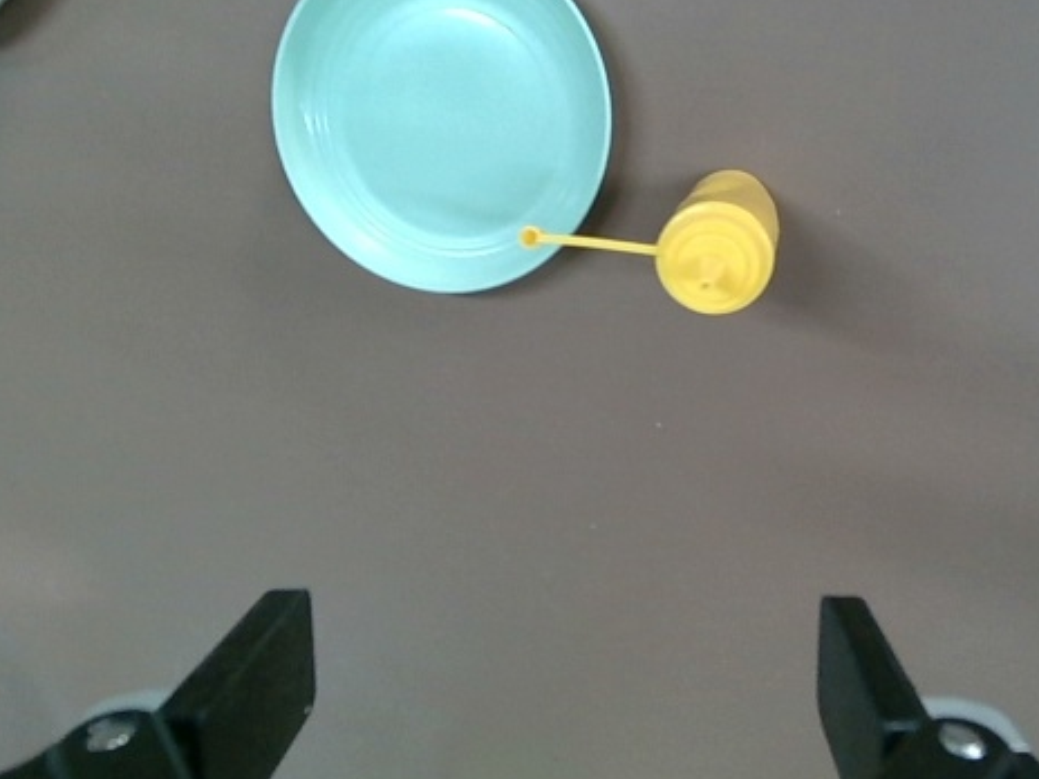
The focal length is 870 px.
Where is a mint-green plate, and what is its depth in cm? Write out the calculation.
Pixel: (437, 83)
Edges: (274, 109), (610, 109)
Span in pixels = 610 - 274 = 336 px
Real span ≈ 19.6 cm
Depth = focal length × real span / span in pixels = 870 × 19.6 / 336 = 50.8 cm
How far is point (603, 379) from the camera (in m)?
0.526
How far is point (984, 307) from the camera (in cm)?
47.6
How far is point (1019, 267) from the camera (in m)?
0.468
